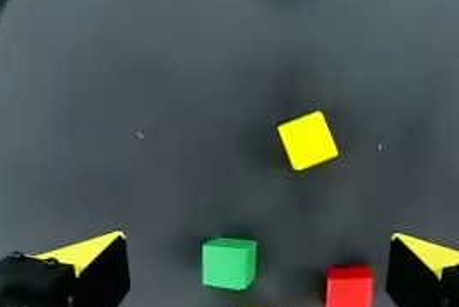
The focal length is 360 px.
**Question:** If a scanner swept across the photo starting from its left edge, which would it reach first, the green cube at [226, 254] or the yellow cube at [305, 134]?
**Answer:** The green cube.

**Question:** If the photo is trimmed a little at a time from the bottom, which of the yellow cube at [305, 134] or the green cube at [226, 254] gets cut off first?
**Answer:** The green cube.

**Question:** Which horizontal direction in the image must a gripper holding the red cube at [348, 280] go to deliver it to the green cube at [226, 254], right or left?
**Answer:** Left.

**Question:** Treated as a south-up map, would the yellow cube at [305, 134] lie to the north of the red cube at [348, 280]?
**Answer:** No.

